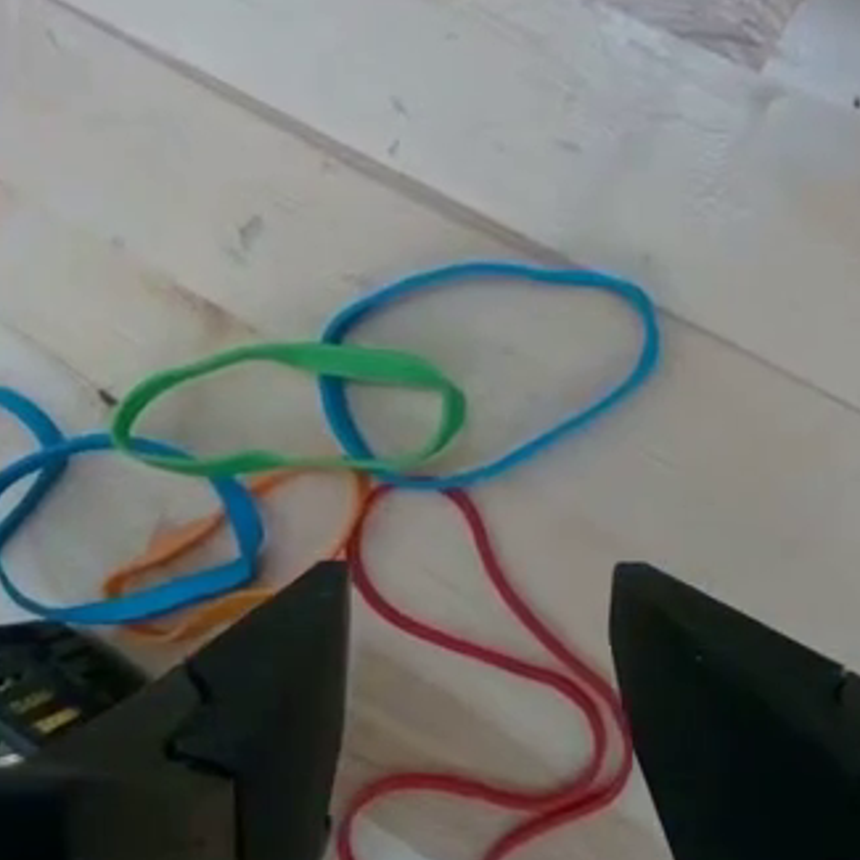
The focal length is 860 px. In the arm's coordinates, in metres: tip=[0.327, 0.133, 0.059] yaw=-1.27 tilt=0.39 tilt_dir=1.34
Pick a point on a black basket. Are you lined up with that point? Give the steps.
Black basket: pixel (19, 678)
Going straight down, the gripper lands at: (571, 489)
Gap right in the picture ≈ -0.109 m
Gap up in the picture ≈ -0.042 m
Picture right, in the arm's axes = (cos(yaw), sin(yaw)) = (cos(-1.27), sin(-1.27)) = (0.296, -0.955)
Picture up, in the arm's axes = (-sin(yaw), cos(yaw)) = (0.955, 0.296)
Move = gap right * picture right + gap up * picture up = -0.109 * (0.296, -0.955) + (-0.042) * (0.955, 0.296) = (-0.072, 0.092) m
Goal = tip + move = (0.327, 0.133) + (-0.072, 0.092) = (0.255, 0.225) m
Distance to move = sqrt((-0.072)^2 + 0.092^2) = 0.117 m
Lined up (within 0.02 m)? 0.117 >= 0.02, so no
